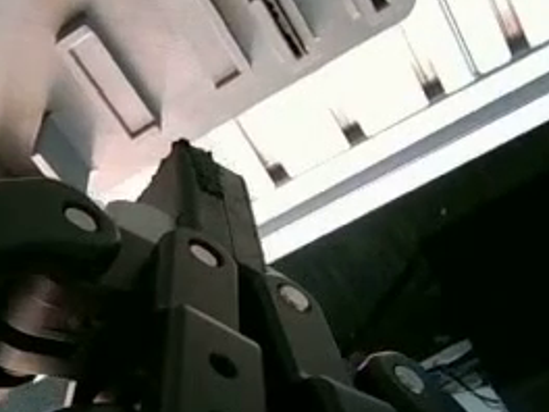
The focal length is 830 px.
In this image, is the point at (387, 53) over 0.5 meters away from the camera?
A) No
B) Yes
Answer: A
If I'm looking through this camera, how far away is the point at (171, 86)?
A) 0.59 meters
B) 0.23 meters
C) 0.14 meters
D) 0.37 meters
Answer: D
Identify whichever of the point at (323, 338) and the point at (348, 167) lies farther from the camera.
A) the point at (323, 338)
B) the point at (348, 167)
Answer: B
Give me the range from the camera to the point at (140, 132).
A) 0.24 meters
B) 0.36 meters
Answer: B
How far off is the point at (362, 117) from the point at (518, 358)?
A) 0.85 meters
B) 0.52 meters
C) 0.32 meters
Answer: A
Measure the straight-line distance from the point at (171, 86) to the point at (387, 53).
A) 0.10 meters
B) 0.06 meters
C) 0.17 meters
D) 0.30 meters
Answer: A
Along the viewing direction, how far away is the point at (362, 117)?
A) 0.26 meters
B) 0.40 meters
C) 0.17 meters
D) 0.11 meters
Answer: B
